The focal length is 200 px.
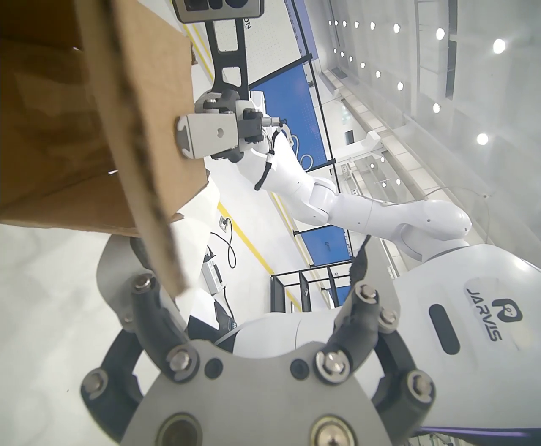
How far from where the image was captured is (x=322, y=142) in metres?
2.984

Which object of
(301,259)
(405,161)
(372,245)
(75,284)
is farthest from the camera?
(405,161)

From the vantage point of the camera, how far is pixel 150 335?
0.208ft

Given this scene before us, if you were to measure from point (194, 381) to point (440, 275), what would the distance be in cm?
40.2

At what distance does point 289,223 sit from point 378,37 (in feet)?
16.430

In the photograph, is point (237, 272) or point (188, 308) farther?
point (237, 272)

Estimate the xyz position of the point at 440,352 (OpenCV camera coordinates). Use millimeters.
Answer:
(251, 173, 258)

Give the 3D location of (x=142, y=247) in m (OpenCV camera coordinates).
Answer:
(-0.054, 0.010, 0.093)

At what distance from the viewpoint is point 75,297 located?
0.250 metres

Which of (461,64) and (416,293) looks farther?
(461,64)

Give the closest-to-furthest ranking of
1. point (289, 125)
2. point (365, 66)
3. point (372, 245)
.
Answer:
point (372, 245)
point (289, 125)
point (365, 66)

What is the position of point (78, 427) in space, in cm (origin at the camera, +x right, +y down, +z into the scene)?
(-21.3, 23.7, 20.5)

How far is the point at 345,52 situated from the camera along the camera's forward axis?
5.499 meters

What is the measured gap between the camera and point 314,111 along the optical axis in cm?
268.6

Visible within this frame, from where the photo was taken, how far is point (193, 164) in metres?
0.112

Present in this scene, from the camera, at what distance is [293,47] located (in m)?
2.200

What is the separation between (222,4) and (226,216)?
188.1cm

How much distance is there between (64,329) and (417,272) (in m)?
0.537

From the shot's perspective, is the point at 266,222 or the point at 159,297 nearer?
the point at 159,297

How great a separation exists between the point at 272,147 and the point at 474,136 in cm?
514.0

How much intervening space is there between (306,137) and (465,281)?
305.2 centimetres

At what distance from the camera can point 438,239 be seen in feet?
1.329

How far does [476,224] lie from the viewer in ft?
12.270
